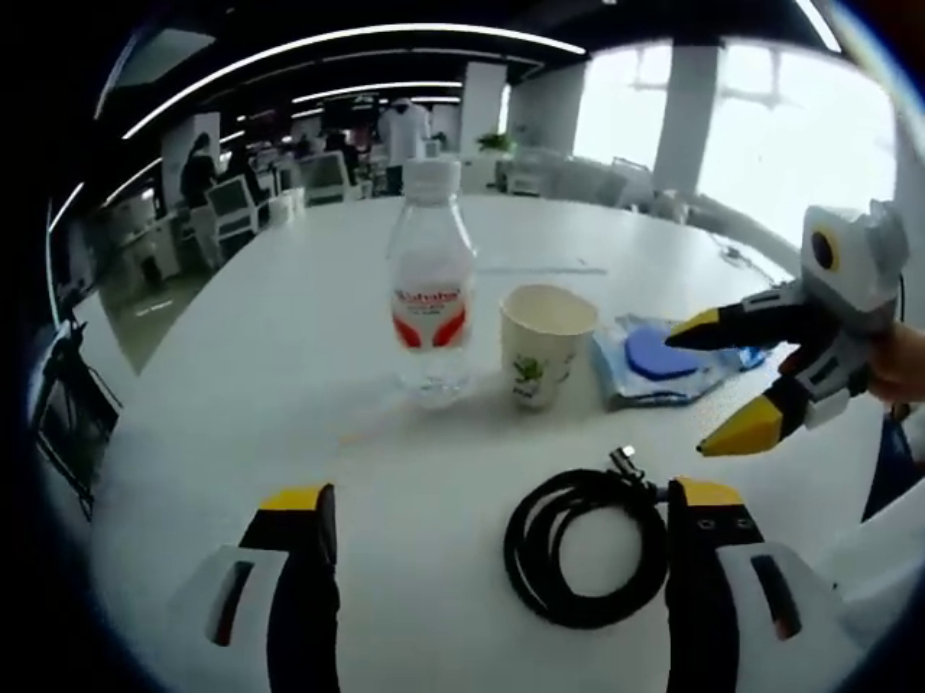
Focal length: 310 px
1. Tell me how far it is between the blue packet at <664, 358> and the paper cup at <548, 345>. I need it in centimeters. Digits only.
17.9
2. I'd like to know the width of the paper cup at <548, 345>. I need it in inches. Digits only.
2.2
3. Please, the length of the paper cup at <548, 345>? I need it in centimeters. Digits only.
8.9
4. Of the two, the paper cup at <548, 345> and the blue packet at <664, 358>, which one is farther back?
blue packet
